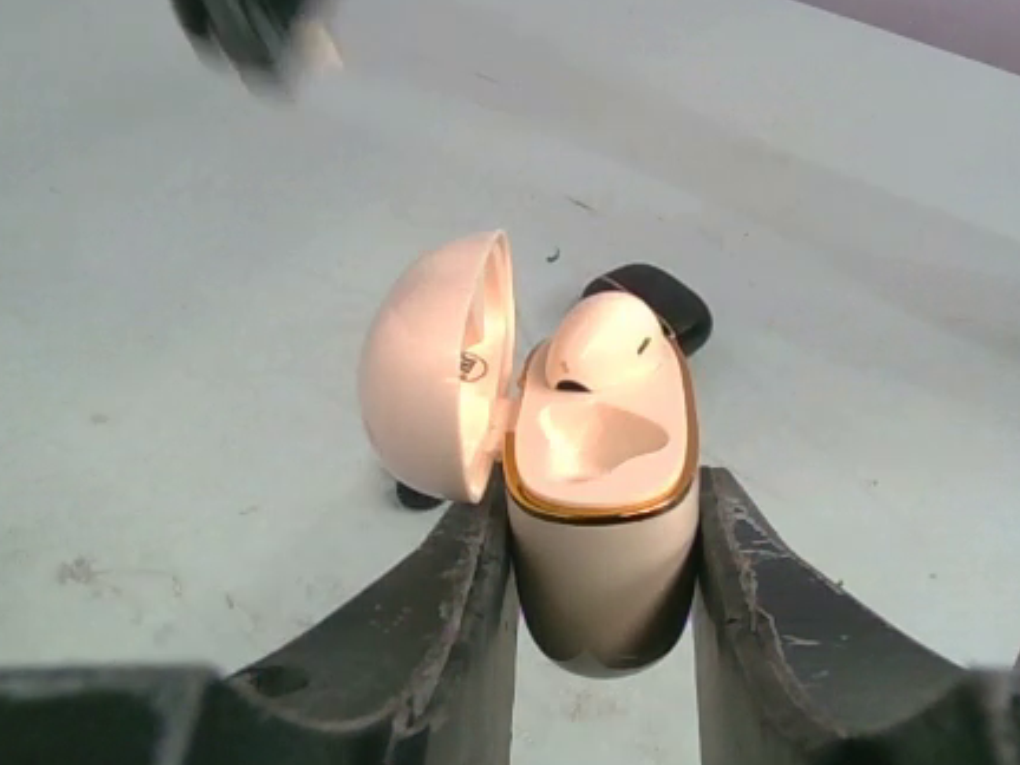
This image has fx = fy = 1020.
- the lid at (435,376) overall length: 2.9 cm
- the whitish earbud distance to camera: 11.6 cm
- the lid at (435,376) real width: 1.8 cm
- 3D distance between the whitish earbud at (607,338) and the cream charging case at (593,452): 1.3 cm
